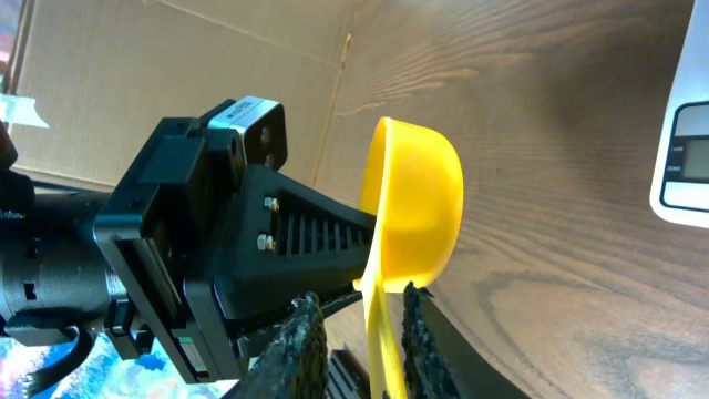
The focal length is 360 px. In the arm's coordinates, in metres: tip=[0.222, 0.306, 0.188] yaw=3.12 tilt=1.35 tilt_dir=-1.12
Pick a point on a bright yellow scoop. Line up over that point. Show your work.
Bright yellow scoop: pixel (412, 186)
Going straight down, the gripper lands: right of the image
Offset right in the image ≈ 0.011 m (measured parallel to the ground, though from here the point appears left of the landing spot)
Offset up in the image ≈ 0.045 m
Image right, in the arm's axes = (cos(yaw), sin(yaw)) = (cos(3.12), sin(3.12)) = (-1.000, 0.022)
Image up, in the arm's axes = (-sin(yaw), cos(yaw)) = (-0.022, -1.000)
Move = offset right × image right + offset up × image up = 0.011 × (-1.000, 0.022) + 0.045 × (-0.022, -1.000) = (-0.012, -0.045) m
Goal = tip + move = (0.222, 0.306) + (-0.012, -0.045) = (0.210, 0.261) m
Length of the move = √((-0.012)² + (-0.045)²) = 0.047 m
Lined up already (within 0.02 m)? 0.047 ≥ 0.02, so no
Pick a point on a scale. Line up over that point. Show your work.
Scale: pixel (680, 181)
Going straight down, the gripper lands: right of the image
Offset right in the image ≈ 0.033 m (measured parallel to the ground, though from here the point appears left of the landing spot)
Offset up in the image ≈ 0.090 m
Image right, in the arm's axes = (cos(yaw), sin(yaw)) = (cos(3.12), sin(3.12)) = (-1.000, 0.022)
Image up, in the arm's axes = (-sin(yaw), cos(yaw)) = (-0.022, -1.000)
Move = offset right × image right + offset up × image up = 0.033 × (-1.000, 0.022) + 0.090 × (-0.022, -1.000) = (-0.035, -0.089) m
Goal = tip + move = (0.222, 0.306) + (-0.035, -0.089) = (0.187, 0.217) m
Length of the move = √((-0.035)² + (-0.089)²) = 0.096 m
Lined up already (within 0.02 m)? 0.096 ≥ 0.02, so no
